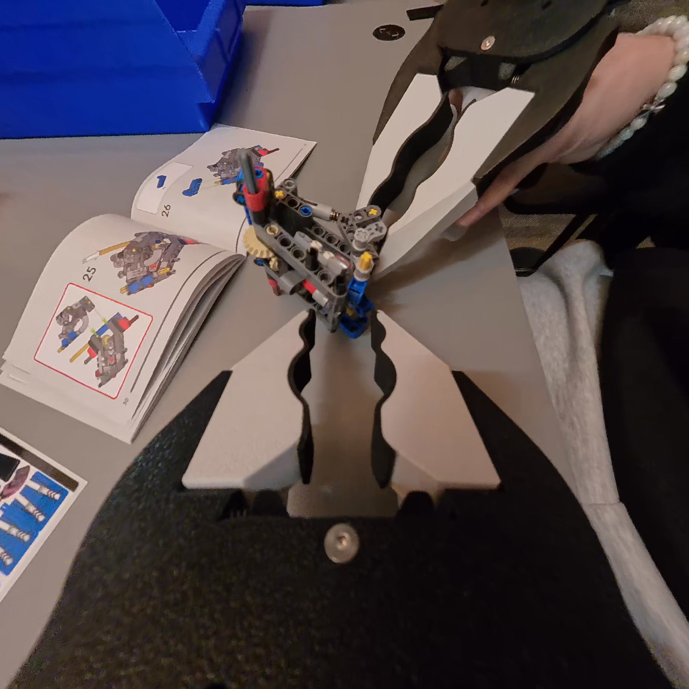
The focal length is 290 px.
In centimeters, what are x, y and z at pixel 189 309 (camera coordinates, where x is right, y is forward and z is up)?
(-9.5, 17.7, 2.1)

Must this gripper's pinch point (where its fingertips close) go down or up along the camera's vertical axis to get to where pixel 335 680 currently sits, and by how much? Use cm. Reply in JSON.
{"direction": "down", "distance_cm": 5.7}

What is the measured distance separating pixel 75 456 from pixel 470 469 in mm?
203

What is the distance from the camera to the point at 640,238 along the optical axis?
0.796 ft

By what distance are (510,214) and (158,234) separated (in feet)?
4.404

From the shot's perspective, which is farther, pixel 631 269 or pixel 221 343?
pixel 631 269

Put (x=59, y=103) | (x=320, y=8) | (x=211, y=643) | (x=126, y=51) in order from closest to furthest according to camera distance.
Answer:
(x=211, y=643)
(x=126, y=51)
(x=59, y=103)
(x=320, y=8)

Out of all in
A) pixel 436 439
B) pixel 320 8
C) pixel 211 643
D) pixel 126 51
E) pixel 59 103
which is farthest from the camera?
pixel 320 8

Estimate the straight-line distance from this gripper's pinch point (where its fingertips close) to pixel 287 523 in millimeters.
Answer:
111

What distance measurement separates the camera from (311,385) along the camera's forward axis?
0.559 feet

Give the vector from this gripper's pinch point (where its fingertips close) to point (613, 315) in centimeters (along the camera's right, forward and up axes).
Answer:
(20.2, 6.4, 0.8)

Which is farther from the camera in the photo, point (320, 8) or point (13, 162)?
point (320, 8)

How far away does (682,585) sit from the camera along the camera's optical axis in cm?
15.2

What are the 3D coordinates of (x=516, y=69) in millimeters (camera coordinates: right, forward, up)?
(77, 130, 124)

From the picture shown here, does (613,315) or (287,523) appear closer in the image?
(287,523)

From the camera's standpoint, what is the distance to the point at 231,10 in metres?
0.271

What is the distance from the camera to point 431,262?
0.657 ft

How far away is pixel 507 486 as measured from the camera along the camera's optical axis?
0.206 ft

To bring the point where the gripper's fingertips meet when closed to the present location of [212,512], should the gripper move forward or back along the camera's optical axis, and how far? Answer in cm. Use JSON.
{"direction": "back", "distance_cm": 9.5}

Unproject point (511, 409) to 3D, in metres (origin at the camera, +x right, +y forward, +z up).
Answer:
(0.092, 0.160, -0.036)

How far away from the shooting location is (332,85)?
0.288 metres

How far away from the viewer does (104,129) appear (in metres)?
0.266

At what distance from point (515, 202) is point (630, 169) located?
9.1cm

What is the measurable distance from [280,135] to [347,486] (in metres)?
0.290

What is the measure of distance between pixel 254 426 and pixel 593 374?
9.21 inches

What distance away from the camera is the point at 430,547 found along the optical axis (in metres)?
0.049

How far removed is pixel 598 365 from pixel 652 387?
3.5 centimetres
